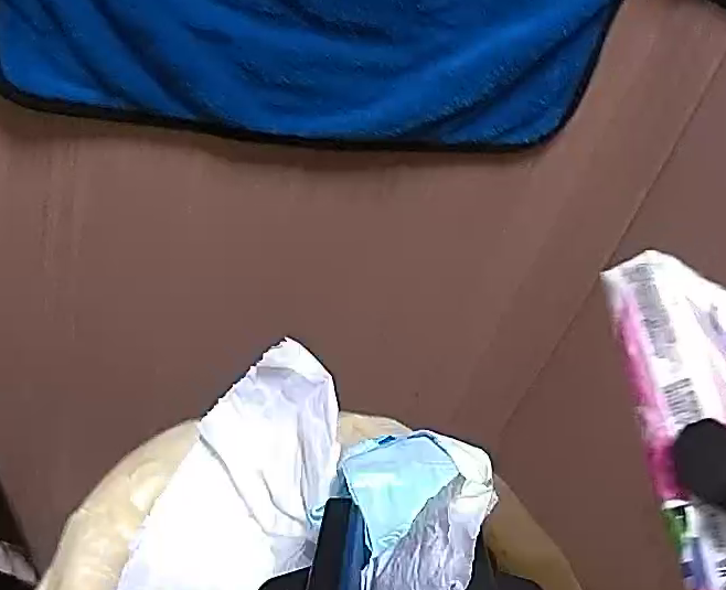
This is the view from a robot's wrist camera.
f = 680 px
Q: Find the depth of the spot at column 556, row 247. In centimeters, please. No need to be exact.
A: 51 centimeters.
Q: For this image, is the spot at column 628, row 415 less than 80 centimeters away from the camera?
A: Yes.
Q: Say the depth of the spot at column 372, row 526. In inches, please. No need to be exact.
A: 4 inches.
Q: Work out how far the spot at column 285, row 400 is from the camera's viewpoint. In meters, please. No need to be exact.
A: 0.15 meters.
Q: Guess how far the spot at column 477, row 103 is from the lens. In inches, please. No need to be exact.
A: 16 inches.
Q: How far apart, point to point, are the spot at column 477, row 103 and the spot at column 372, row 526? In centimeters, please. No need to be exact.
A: 33 centimeters.
